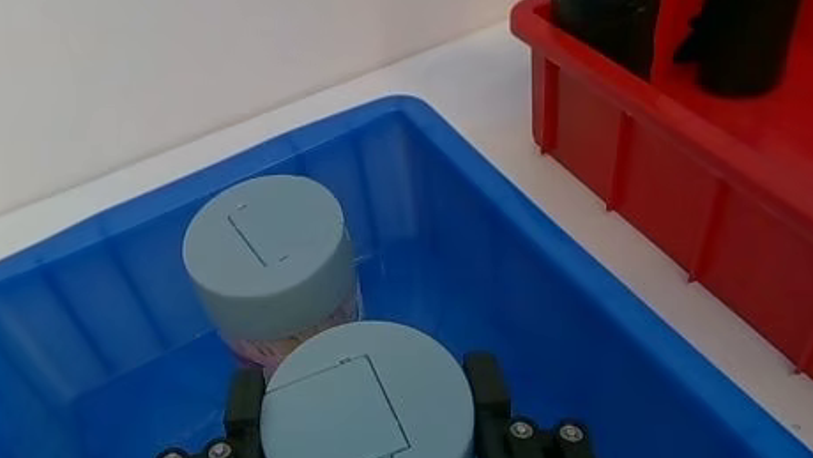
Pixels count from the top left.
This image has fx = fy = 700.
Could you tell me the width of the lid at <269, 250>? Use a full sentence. The lid at <269, 250> has a width of 1.7 inches.
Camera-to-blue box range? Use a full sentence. The image puts the blue box at a depth of 10.2 inches.
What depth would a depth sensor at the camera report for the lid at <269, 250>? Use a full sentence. The depth of the lid at <269, 250> is 7.4 inches.
